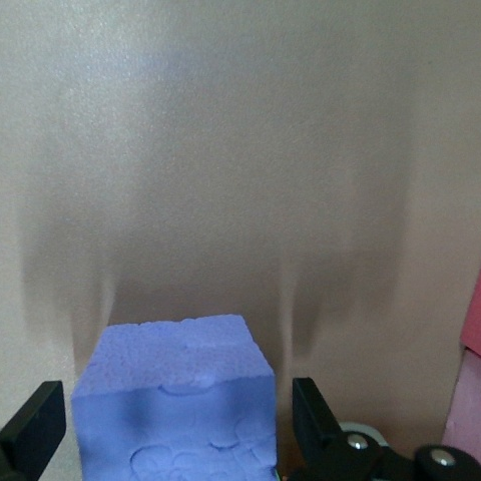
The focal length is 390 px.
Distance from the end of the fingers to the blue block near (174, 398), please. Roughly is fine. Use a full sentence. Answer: From the fingertips, the distance to the blue block near (174, 398) comes to 61 millimetres.
